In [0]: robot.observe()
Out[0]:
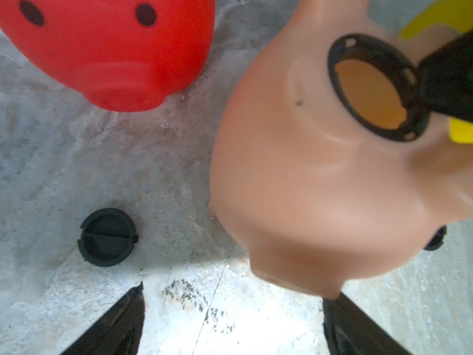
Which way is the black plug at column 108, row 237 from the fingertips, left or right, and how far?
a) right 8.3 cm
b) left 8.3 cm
b)
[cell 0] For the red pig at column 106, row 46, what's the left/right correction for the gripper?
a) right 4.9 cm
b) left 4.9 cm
b)
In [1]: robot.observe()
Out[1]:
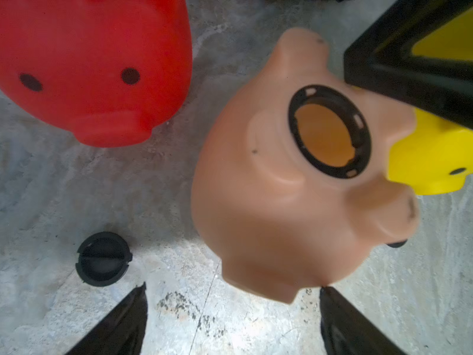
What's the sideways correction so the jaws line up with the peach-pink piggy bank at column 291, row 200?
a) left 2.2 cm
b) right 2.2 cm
b)
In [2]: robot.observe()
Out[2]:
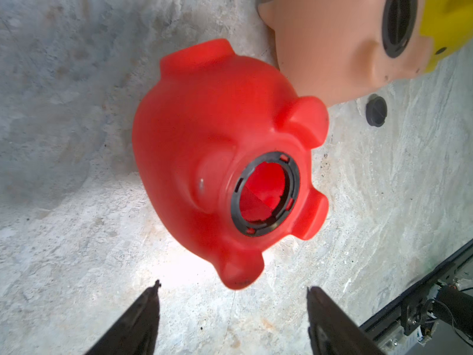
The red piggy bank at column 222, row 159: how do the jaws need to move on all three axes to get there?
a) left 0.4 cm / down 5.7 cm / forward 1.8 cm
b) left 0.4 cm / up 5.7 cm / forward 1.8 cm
b)
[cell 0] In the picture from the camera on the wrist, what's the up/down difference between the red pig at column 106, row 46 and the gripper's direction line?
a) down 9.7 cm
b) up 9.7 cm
b)
